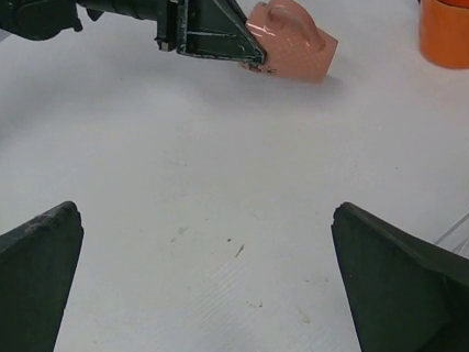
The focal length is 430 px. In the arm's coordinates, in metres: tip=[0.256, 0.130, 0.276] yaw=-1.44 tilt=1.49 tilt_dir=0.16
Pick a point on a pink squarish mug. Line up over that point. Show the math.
Pink squarish mug: pixel (301, 52)
Going straight down, the gripper lands at: (297, 351)
Error right in the picture ≈ 0.042 m
Error up in the picture ≈ 0.243 m
Picture right, in the arm's axes = (cos(yaw), sin(yaw)) = (cos(-1.44), sin(-1.44)) = (0.130, -0.991)
Picture up, in the arm's axes = (-sin(yaw), cos(yaw)) = (0.991, 0.130)
Move = error right × picture right + error up × picture up = 0.042 × (0.130, -0.991) + 0.243 × (0.991, 0.130) = (0.246, -0.010) m
Goal = tip + move = (0.256, 0.130) + (0.246, -0.010) = (0.502, 0.120) m
Distance to move = √(0.246² + (-0.010)²) = 0.246 m
Lined up to begin with (within 0.02 m)? 0.246 ≥ 0.02, so no
